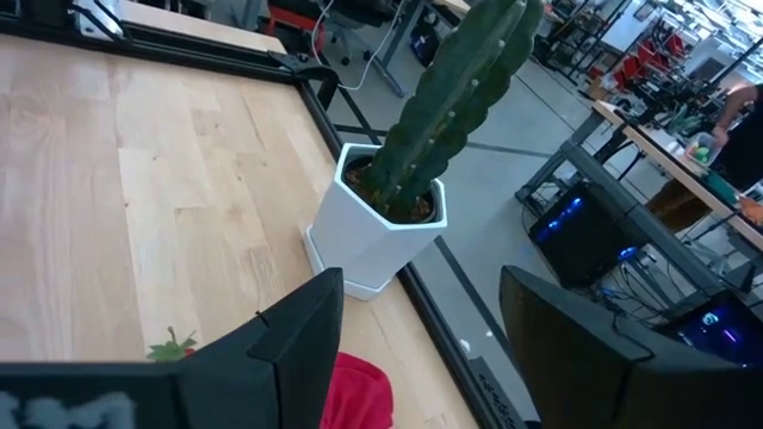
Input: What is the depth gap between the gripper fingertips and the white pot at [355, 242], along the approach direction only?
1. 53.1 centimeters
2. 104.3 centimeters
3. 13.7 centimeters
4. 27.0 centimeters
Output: 4
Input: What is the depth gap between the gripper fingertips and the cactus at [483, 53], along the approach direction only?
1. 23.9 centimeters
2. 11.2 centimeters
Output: 1
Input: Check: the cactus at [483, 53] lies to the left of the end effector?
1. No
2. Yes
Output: 1
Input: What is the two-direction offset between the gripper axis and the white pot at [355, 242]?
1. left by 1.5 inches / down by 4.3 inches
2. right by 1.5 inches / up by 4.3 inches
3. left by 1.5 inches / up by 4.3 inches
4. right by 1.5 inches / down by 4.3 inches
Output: 1
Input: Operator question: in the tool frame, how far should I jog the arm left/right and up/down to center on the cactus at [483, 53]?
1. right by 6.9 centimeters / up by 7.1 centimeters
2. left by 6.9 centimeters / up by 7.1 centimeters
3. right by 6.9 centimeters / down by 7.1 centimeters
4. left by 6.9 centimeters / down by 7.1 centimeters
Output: 1
